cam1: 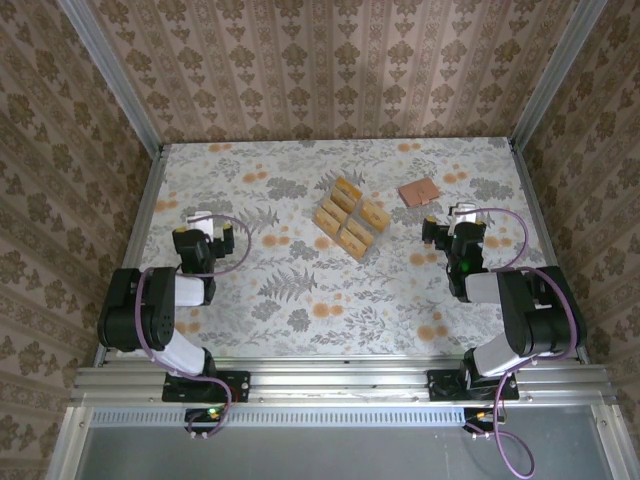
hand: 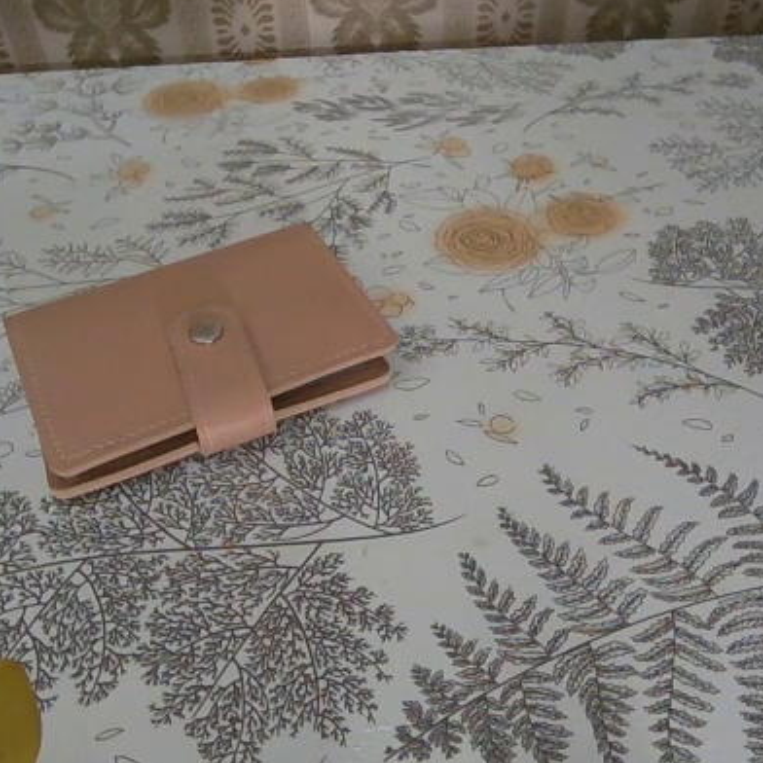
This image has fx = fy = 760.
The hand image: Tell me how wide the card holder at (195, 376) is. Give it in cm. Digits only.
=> 10.3
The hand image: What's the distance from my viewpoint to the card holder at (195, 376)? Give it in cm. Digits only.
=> 21.3
